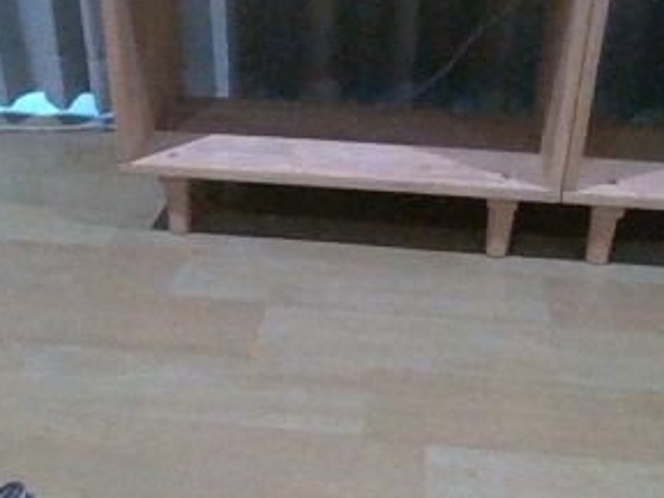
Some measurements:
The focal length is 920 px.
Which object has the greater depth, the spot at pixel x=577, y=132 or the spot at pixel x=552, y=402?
the spot at pixel x=577, y=132
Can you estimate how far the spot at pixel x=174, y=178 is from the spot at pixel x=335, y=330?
0.366 m
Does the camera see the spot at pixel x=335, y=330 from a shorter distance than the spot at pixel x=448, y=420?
no
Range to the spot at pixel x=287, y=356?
1.059 m
